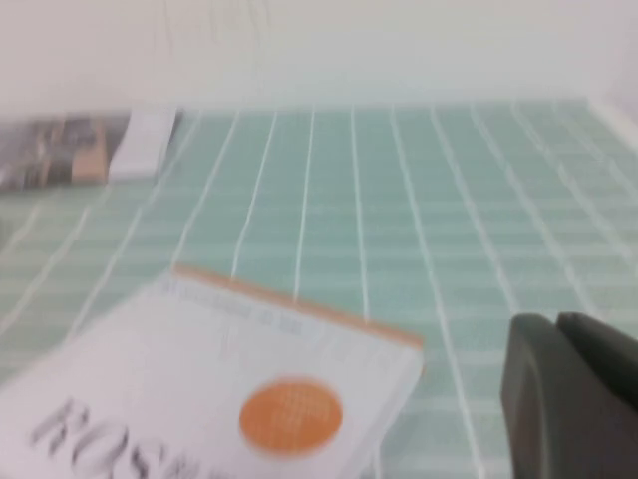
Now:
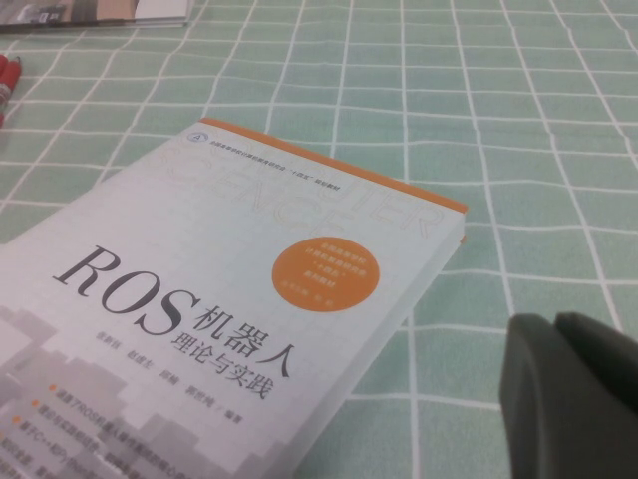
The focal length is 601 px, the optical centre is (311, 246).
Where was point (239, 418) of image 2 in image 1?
out of view
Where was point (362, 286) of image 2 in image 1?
[327, 428]
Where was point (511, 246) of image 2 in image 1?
[469, 378]
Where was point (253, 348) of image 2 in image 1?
out of view
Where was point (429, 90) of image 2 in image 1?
[382, 230]
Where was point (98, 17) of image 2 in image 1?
[73, 174]
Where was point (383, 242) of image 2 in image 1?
[345, 382]
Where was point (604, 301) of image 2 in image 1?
hidden
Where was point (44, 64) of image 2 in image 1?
[19, 221]
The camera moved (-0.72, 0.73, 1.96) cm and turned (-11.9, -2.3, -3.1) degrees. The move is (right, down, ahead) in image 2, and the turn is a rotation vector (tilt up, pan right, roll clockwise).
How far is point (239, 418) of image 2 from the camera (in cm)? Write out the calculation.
In image 1: out of view, so can't triangulate
Depth ≈ 23.0 cm
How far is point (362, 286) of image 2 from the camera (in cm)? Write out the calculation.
In image 1: (327, 428)
Lens distortion: small
Corrected for the turn = (327, 428) rotated by (11.9, 2.3, 3.1) degrees = (344, 299)
Disparity in x = 344 - 362 = -18 px
Pixels from centre = 344 - 311 = 33 px
Depth = (focal length × move right - pixels from centre × move ahead) / disparity = (601 × (-0.72) - 33 × 1.96) / (-18) = (-432.72 - 64.68) / (-18) = -497.4 / (-18) = 27.6 cm
